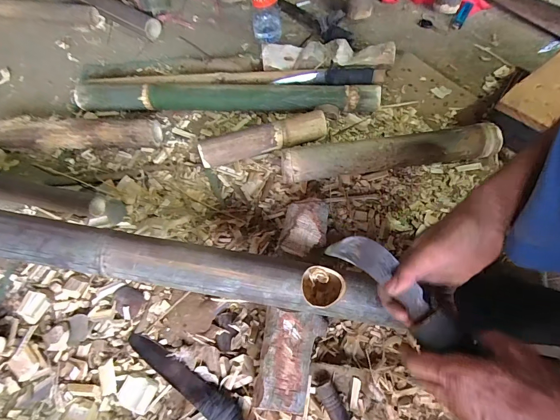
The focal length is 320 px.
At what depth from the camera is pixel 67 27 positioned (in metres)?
0.865

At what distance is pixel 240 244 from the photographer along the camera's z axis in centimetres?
58.4

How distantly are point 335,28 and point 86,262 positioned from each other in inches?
29.11

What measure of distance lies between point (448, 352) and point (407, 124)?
506 millimetres

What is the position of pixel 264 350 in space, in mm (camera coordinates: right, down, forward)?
(-23, 205, 471)

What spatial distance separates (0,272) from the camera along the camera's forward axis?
1.961 feet

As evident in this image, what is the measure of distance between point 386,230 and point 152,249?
400 mm

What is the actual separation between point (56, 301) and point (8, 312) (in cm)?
8.6

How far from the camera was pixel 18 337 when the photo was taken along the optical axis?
549 millimetres

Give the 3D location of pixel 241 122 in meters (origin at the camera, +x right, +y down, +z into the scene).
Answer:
(-0.087, -0.195, 0.723)

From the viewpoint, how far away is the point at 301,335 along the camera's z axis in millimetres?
474

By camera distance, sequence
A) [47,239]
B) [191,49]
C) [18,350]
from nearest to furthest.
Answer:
[47,239] → [18,350] → [191,49]

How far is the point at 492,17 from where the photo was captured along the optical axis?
2.639 feet

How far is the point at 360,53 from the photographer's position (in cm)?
74.9

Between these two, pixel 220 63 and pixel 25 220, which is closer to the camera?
pixel 25 220

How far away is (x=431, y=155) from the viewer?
603mm

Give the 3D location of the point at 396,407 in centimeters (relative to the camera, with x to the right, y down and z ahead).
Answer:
(17.0, 28.7, 47.2)

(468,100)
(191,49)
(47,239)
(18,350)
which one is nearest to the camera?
(47,239)

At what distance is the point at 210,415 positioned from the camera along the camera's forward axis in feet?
1.522

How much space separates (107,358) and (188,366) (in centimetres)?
13.5

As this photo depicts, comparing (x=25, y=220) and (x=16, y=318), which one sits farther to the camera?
(x=16, y=318)

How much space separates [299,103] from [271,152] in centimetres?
12.3

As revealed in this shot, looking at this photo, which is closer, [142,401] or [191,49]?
[142,401]
